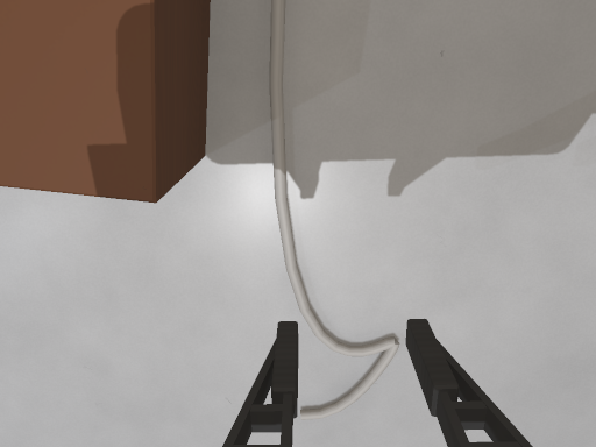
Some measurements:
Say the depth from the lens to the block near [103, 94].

9.1 centimeters

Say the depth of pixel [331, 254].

16.5 centimeters

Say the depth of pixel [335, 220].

16.0 centimeters

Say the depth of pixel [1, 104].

9.1 centimeters

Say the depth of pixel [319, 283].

17.0 centimeters

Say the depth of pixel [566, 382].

18.7 centimeters

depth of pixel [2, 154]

9.5 centimeters

